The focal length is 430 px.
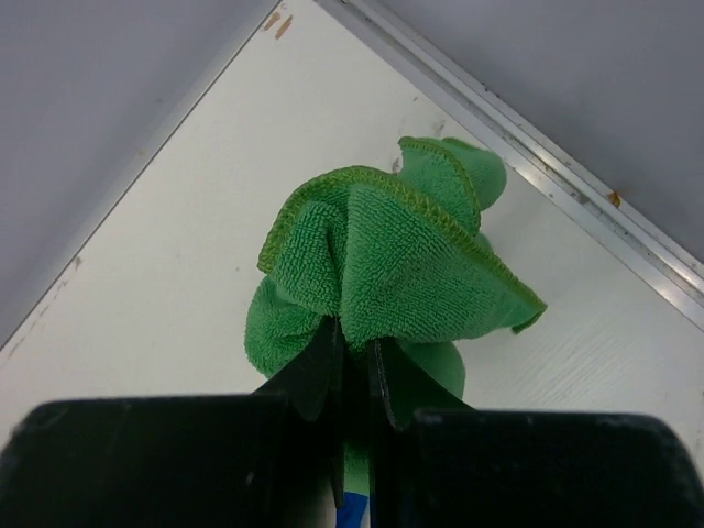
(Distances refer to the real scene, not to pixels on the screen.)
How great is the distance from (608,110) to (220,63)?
0.434 m

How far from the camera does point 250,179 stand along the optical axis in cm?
50.5

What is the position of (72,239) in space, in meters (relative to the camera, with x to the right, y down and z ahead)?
(-0.384, -0.042, 0.569)

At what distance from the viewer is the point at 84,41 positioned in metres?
0.411

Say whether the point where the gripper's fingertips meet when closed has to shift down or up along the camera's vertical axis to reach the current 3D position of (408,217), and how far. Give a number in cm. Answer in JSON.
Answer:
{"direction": "up", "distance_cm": 3.3}

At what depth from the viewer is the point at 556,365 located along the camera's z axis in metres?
0.411

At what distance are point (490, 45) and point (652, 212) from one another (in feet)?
0.705

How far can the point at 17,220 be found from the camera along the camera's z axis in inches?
19.66

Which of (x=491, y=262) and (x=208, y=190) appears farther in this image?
(x=208, y=190)

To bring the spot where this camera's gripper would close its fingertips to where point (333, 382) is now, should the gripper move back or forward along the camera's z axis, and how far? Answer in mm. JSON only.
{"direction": "back", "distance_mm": 62}

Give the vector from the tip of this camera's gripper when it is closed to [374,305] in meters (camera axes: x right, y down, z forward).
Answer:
(0.005, -0.008, -0.027)

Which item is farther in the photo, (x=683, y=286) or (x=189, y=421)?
(x=683, y=286)

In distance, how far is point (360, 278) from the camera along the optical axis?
0.401 ft

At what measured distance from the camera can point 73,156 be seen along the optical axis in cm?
49.3

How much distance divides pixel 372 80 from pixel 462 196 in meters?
0.371

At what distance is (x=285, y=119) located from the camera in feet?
1.633

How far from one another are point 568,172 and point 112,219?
54.3 centimetres

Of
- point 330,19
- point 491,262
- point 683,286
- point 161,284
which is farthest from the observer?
point 161,284

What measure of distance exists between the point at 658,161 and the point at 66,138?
0.579 m

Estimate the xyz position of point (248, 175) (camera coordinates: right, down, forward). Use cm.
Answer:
(-13.2, -11.2, 50.7)

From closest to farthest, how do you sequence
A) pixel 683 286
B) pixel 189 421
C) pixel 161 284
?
pixel 189 421, pixel 683 286, pixel 161 284

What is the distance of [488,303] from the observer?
0.143 meters

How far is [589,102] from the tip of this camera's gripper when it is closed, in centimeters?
31.7

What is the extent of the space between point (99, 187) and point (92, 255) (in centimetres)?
8.9

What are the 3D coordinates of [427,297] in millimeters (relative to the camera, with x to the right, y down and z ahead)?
(20, 8, 130)

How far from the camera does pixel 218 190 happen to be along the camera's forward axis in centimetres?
51.6

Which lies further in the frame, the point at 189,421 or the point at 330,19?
the point at 330,19
